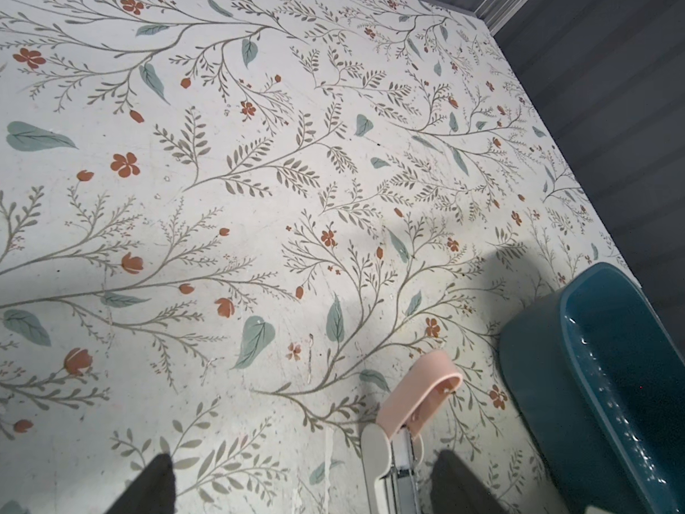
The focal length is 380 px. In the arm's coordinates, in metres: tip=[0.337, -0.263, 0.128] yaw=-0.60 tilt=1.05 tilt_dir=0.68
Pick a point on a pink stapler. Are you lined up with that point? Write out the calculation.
Pink stapler: pixel (390, 437)
Going straight down, the gripper lands at: (193, 482)
Error right in the image ≈ 0.102 m
Error up in the image ≈ 0.019 m
Image right, in the arm's axes = (cos(yaw), sin(yaw)) = (cos(-0.60), sin(-0.60)) = (0.825, -0.565)
Image up, in the arm's axes = (-sin(yaw), cos(yaw)) = (0.565, 0.825)
Move = error right × image right + error up × image up = 0.102 × (0.825, -0.565) + 0.019 × (0.565, 0.825) = (0.095, -0.042) m
Target = tip + move = (0.337, -0.263) + (0.095, -0.042) = (0.432, -0.305) m
Length of the move = √(0.095² + (-0.042)²) = 0.104 m
Lined up (within 0.02 m)? 0.104 ≥ 0.02, so no
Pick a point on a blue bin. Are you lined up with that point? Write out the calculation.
Blue bin: pixel (574, 390)
Going straight down, the gripper lands at: (193, 482)
Error right in the image ≈ 0.237 m
Error up in the image ≈ 0.047 m
Image right, in the arm's axes = (cos(yaw), sin(yaw)) = (cos(-0.60), sin(-0.60)) = (0.825, -0.565)
Image up, in the arm's axes = (-sin(yaw), cos(yaw)) = (0.565, 0.825)
Move = error right × image right + error up × image up = 0.237 × (0.825, -0.565) + 0.047 × (0.565, 0.825) = (0.222, -0.095) m
Target = tip + move = (0.337, -0.263) + (0.222, -0.095) = (0.559, -0.358) m
Length of the move = √(0.222² + (-0.095)²) = 0.241 m
Lined up (within 0.02 m)? 0.241 ≥ 0.02, so no
